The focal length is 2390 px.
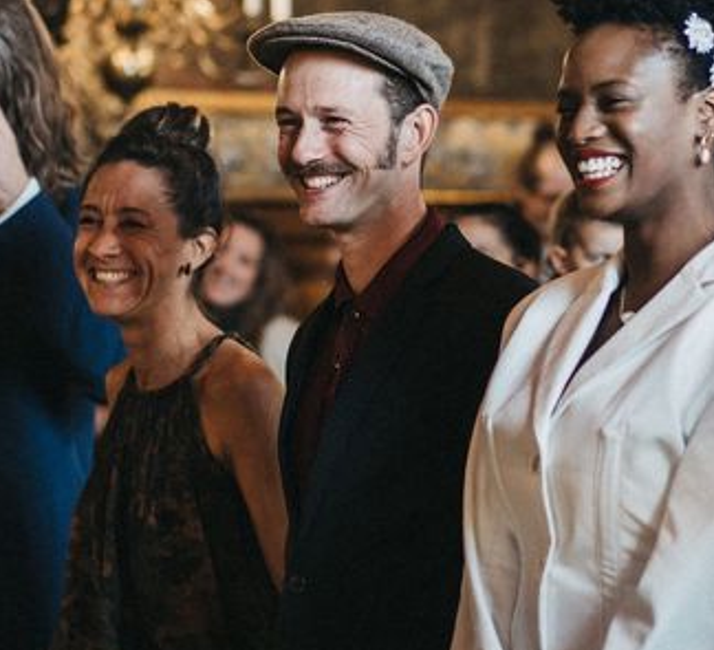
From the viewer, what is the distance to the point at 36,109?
13.8 feet

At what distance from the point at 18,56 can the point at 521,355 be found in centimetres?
154

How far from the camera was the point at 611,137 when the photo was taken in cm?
285

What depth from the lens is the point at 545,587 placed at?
2.76 m

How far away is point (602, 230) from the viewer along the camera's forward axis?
556 centimetres

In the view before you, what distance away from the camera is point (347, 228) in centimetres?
337

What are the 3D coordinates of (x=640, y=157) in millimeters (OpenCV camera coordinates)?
(339, -200, 2845)

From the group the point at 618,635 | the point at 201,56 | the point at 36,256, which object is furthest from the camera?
the point at 201,56

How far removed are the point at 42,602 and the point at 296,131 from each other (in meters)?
1.18

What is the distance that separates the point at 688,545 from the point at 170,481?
117 cm

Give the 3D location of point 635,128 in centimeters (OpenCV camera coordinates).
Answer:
(33, -23, 284)

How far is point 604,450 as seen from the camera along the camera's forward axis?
8.95 ft

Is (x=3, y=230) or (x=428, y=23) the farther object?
(x=428, y=23)

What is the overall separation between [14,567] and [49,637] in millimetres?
151

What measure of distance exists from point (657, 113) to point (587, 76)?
0.10 meters

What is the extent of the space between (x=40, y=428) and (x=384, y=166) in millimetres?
1106

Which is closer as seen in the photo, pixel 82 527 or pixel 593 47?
pixel 593 47

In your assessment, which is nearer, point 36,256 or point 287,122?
point 287,122

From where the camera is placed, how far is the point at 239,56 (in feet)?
30.0

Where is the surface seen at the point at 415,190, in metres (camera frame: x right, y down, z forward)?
(0.08, -0.19, 3.44)

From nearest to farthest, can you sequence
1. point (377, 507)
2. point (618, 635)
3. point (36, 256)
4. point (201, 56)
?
1. point (618, 635)
2. point (377, 507)
3. point (36, 256)
4. point (201, 56)

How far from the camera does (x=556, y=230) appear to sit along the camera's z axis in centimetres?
573

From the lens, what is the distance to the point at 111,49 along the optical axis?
861 centimetres
